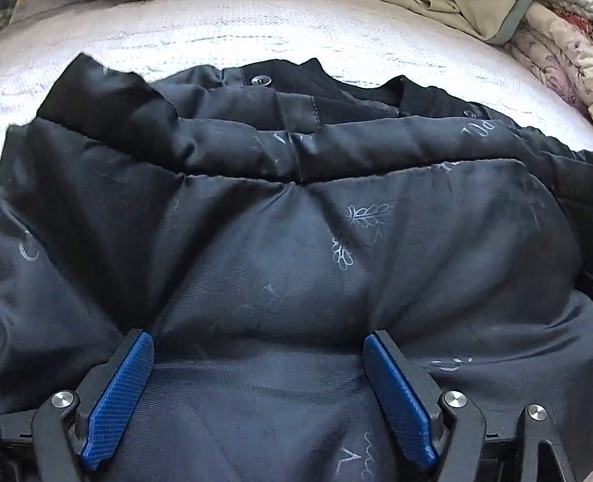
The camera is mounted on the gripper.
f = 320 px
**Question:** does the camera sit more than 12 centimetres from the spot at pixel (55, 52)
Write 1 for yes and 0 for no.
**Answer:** 1

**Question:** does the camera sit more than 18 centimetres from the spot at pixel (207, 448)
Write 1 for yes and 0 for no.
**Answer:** 0

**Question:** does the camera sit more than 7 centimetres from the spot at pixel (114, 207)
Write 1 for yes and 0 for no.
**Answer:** 1

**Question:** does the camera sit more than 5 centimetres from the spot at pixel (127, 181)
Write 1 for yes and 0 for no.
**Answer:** 1

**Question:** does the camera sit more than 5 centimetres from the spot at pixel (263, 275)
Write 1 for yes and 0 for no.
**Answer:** 1

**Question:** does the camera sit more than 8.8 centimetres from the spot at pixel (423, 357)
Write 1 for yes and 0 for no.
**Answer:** 1

